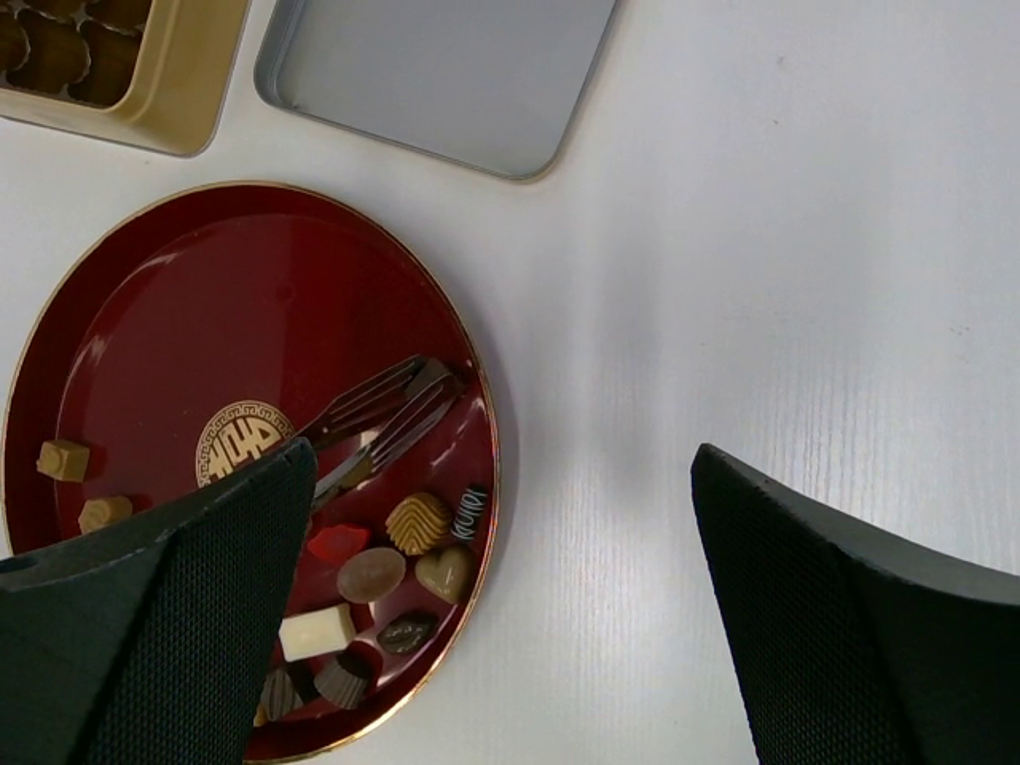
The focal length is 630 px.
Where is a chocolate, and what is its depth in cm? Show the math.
Location: (408, 630)
Edge pixels: (388, 651), (427, 612)
Apparent size = √((427 − 388)² + (651 − 612)²) = 55 px
Physical size ≈ 2.7 cm
Depth = focal length × physical size ÷ apparent size = 630 × 2.7 ÷ 55 = 30.9 cm
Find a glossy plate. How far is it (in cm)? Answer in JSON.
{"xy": [239, 302], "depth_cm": 35.2}
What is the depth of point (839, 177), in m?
0.282
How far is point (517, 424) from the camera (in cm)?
31.4
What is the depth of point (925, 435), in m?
0.269
